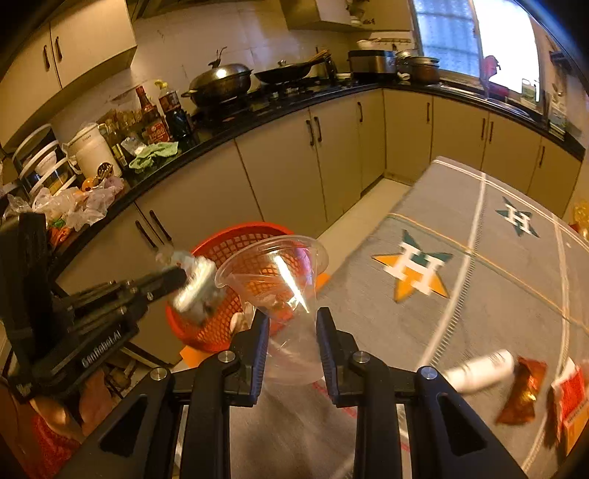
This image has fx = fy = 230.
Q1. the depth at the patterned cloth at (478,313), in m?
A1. 0.179 m, roughly.

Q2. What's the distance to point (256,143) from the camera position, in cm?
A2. Looks like 75.4 cm.

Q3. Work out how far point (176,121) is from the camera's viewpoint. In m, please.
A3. About 0.677 m.

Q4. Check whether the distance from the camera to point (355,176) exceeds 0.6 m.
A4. yes

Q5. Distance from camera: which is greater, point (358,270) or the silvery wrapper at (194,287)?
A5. My answer is point (358,270).

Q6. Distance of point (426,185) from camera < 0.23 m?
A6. no

